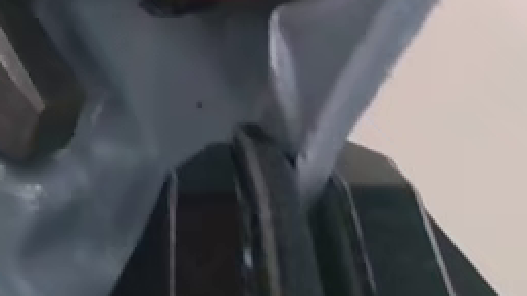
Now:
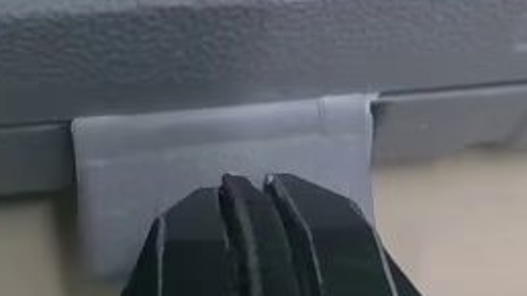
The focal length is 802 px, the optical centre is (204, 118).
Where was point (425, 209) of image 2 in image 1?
out of view
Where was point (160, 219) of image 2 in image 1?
on the gripper
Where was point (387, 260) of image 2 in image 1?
on the gripper
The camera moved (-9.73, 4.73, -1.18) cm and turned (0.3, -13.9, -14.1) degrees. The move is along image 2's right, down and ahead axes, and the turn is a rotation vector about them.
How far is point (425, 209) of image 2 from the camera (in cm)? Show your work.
In image 1: out of view, so can't triangulate
Depth by eye ≈ 12.2 cm
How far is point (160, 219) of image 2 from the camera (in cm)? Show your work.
In image 1: it moves with the camera, so can't triangulate
Depth by eye ≈ 8.3 cm
